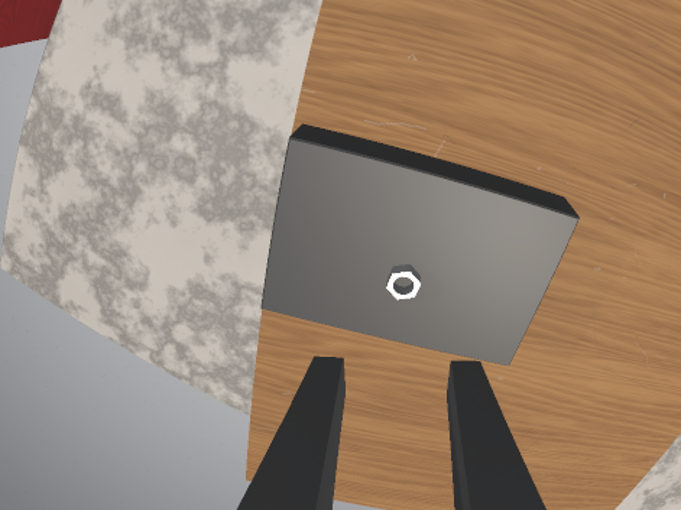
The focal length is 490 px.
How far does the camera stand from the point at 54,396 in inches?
68.95

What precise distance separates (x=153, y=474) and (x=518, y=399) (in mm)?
2054

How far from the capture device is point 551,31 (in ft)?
0.582

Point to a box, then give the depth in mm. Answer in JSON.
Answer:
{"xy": [422, 224], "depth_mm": 198}

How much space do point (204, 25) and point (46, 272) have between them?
179mm

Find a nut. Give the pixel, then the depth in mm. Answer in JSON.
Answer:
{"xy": [404, 291], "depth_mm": 209}

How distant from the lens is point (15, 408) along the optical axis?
6.076ft

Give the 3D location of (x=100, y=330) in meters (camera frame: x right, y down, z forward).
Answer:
(-0.153, 0.045, 0.285)

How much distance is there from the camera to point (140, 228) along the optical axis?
248 millimetres

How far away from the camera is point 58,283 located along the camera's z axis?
274mm

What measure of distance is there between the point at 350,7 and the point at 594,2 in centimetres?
10.2

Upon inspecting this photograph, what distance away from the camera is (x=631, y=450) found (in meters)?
0.281

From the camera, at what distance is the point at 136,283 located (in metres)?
0.264

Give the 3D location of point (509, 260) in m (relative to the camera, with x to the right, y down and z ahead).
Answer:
(0.072, 0.002, 0.200)

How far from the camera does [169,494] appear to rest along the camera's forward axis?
6.401 ft

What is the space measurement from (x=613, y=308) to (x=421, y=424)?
13.4 cm
